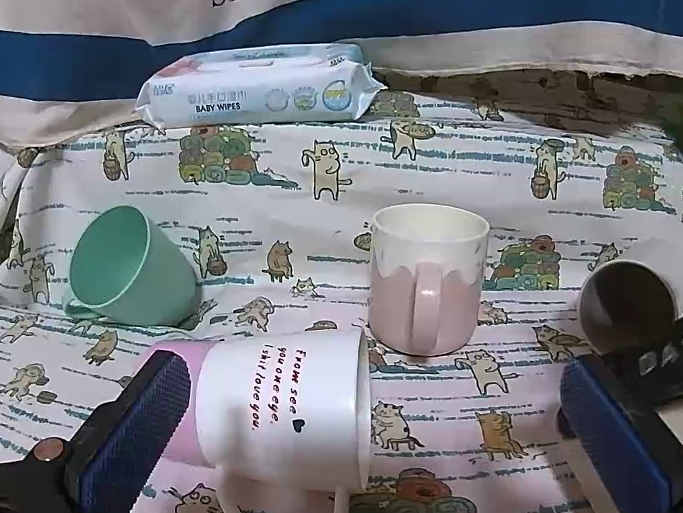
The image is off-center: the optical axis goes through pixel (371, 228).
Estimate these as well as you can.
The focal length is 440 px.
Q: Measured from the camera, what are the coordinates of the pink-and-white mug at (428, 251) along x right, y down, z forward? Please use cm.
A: [3.5, 1.5, 27.4]
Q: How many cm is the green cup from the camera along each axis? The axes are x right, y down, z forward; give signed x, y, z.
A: [-17.1, 4.7, 29.9]
